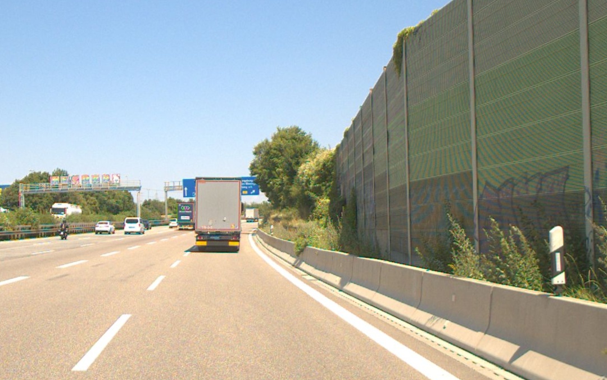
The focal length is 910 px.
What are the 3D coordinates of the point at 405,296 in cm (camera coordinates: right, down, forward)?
(177, 176, 1592)

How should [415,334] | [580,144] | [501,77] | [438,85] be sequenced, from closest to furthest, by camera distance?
[580,144] → [415,334] → [501,77] → [438,85]

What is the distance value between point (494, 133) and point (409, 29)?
5.27 meters

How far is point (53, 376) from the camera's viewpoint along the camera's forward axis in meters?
9.05

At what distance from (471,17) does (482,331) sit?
6419mm

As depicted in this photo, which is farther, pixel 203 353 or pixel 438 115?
pixel 438 115

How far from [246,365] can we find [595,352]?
362 cm

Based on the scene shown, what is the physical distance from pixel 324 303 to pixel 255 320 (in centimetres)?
356

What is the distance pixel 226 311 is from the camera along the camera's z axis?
53.1 ft

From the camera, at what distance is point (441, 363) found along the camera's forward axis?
33.9ft

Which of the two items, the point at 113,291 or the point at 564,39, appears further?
the point at 113,291

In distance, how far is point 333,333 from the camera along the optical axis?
43.0 ft

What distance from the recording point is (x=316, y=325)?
14.1 m

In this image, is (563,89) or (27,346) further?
(563,89)

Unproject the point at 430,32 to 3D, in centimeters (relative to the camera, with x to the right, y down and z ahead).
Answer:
(248, -294, 1830)

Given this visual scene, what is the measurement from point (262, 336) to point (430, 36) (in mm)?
7991

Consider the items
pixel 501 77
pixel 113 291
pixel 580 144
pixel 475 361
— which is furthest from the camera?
pixel 113 291

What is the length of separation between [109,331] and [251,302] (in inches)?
223

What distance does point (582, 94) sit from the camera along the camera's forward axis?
1222 cm

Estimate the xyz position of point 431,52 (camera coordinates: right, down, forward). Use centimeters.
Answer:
(250, -257, 1829)

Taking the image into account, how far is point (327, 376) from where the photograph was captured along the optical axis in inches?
365

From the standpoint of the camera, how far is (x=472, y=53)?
1588cm

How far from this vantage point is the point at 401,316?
613 inches
